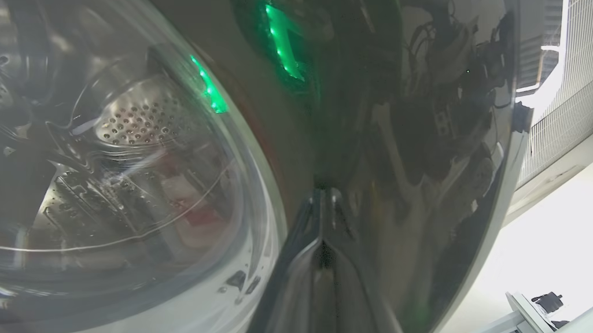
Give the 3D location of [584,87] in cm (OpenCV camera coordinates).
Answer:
(212.0, -58.8, 180.3)

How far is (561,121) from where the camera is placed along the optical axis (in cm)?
199.4

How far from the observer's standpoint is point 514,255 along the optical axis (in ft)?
6.966

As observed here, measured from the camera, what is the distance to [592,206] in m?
1.943

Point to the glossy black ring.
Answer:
(386, 93)

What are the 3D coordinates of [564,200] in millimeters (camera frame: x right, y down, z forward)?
(2266, 286, 2098)

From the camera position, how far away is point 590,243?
1.829 m

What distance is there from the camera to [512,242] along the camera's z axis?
2185 millimetres

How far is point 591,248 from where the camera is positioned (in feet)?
5.941

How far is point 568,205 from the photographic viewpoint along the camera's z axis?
2.060 metres

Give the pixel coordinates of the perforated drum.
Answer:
(143, 117)

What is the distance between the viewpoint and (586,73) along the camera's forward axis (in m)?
1.712
